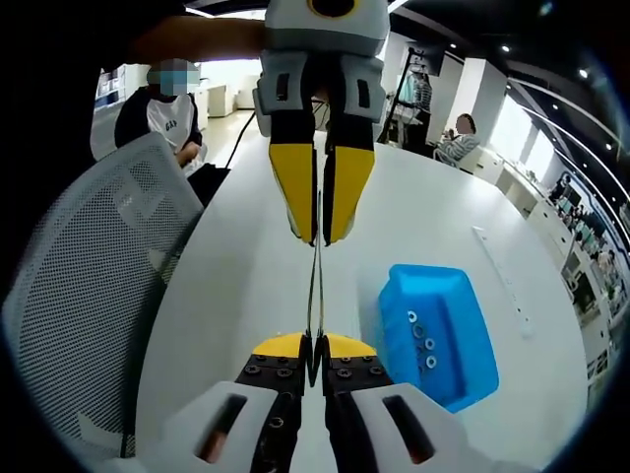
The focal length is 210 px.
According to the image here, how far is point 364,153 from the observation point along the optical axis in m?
0.09

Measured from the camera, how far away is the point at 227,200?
1.090 feet

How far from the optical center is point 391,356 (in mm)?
181

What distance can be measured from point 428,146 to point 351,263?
2360 mm

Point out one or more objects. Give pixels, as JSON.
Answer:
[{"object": "tweezers", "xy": [310, 297]}]

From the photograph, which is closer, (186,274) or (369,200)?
(186,274)

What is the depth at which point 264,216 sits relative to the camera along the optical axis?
317 mm

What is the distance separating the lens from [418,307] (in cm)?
23.7

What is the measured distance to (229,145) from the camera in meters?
2.26

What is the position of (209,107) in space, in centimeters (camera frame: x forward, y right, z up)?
(300.4, -206.4, 254.9)

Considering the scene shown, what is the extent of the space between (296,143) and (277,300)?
0.581 feet

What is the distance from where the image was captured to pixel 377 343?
0.660ft

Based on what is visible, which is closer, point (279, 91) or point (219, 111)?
point (279, 91)

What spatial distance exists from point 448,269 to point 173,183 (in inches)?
15.72

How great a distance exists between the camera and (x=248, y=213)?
0.32 m

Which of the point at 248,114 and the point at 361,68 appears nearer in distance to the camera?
the point at 361,68

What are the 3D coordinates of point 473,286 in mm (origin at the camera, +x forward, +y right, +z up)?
(279, 273, -79)

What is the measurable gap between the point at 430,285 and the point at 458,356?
0.10m
